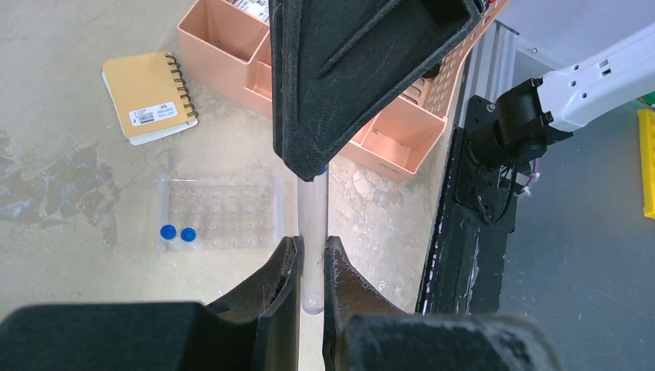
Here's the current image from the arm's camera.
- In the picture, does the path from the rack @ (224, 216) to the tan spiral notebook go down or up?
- Up.
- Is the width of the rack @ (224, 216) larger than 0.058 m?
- Yes.
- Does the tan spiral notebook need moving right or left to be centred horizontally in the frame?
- Right.
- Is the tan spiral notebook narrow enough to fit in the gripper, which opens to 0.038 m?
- No.
